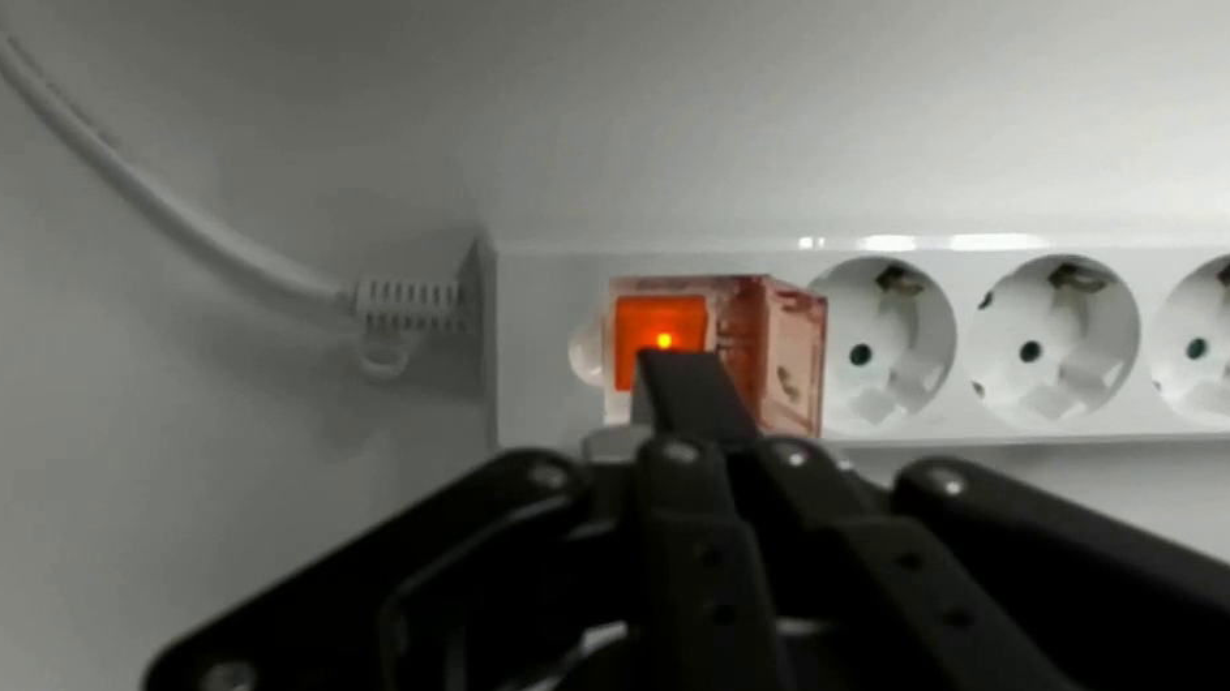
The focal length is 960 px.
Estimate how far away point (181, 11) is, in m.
0.23
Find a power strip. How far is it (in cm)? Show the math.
Position in the image: (1046, 339)
Edge pixels: (912, 237), (915, 445)
Size in pixels = sqrt((915 - 912)^2 + (445 - 237)^2) = 208 px
Actual size: about 4.8 cm
Depth = focal length * actual size / size in pixels = 960 * 4.8 / 208 = 22.2 cm
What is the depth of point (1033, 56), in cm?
24.5
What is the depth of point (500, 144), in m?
0.24
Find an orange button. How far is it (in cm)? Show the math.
Position in the image: (658, 320)
Edge pixels: (613, 343), (705, 343)
Size in pixels = 705 - 613 = 92 px
Actual size: about 2.1 cm
Depth = focal length * actual size / size in pixels = 960 * 2.1 / 92 = 21.9 cm
